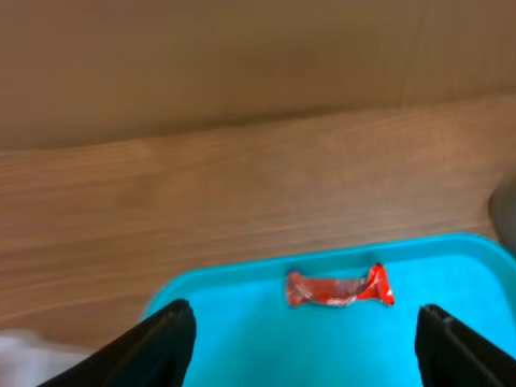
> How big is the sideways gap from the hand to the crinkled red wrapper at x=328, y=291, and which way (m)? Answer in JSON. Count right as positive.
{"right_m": 0.018}
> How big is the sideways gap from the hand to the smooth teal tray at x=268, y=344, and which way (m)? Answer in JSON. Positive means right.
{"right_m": -0.031}
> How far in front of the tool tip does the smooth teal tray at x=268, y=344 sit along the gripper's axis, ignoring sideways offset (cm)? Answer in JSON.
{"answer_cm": 12.9}
